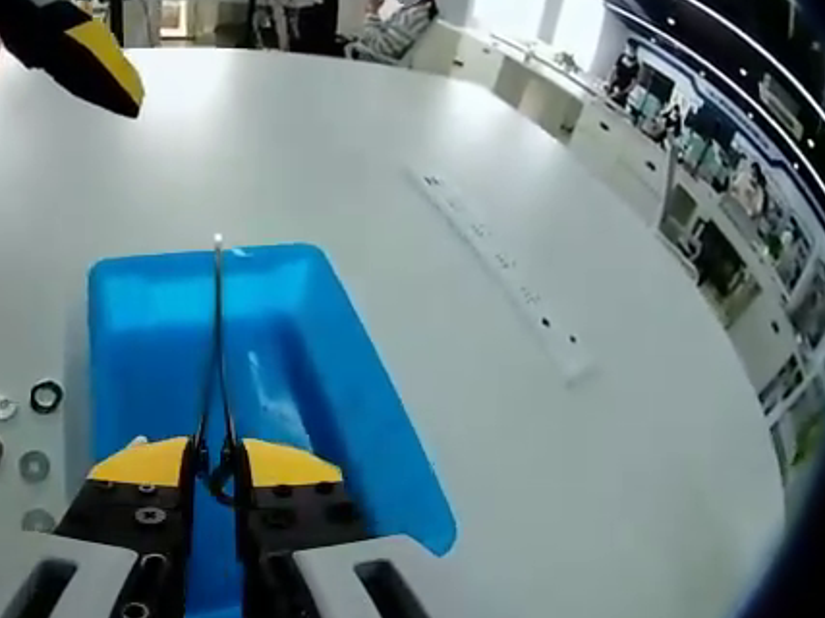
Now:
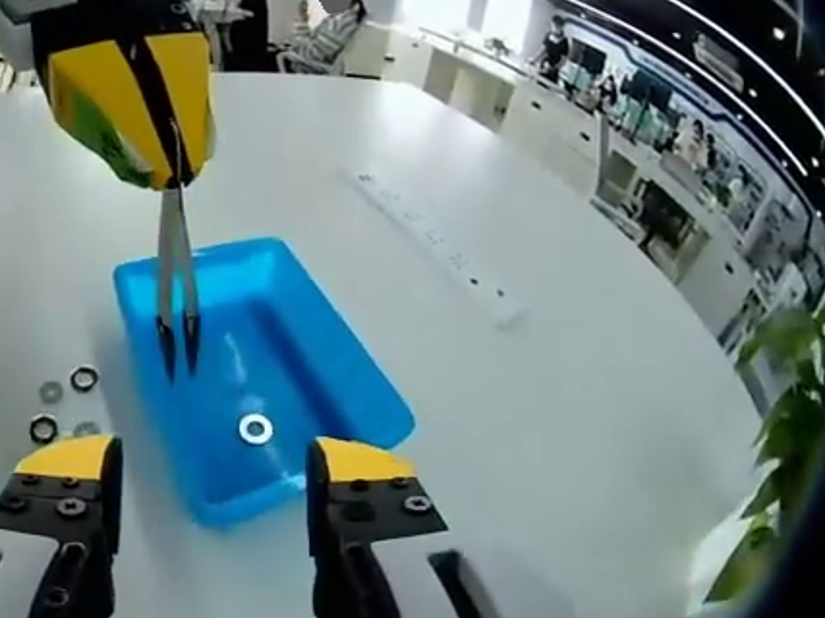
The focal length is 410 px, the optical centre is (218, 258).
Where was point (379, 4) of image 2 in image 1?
[451, 6]
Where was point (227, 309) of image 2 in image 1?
[246, 328]
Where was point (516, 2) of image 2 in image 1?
[588, 19]
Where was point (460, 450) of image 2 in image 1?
[500, 544]
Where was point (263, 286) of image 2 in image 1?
[291, 304]
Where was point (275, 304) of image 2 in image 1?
[302, 327]
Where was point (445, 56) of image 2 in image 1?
[516, 66]
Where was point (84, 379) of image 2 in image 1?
[45, 397]
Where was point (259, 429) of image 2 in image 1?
hidden
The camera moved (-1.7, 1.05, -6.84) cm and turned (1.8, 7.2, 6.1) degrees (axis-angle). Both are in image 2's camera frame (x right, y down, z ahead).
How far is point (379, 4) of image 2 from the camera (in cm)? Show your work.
In image 1: (451, 6)
Lens distortion: too large to triangulate
Depth ≈ 344.9 cm
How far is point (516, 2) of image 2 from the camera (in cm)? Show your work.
In image 1: (588, 19)
Lens distortion: too large to triangulate
Depth ≈ 364.1 cm
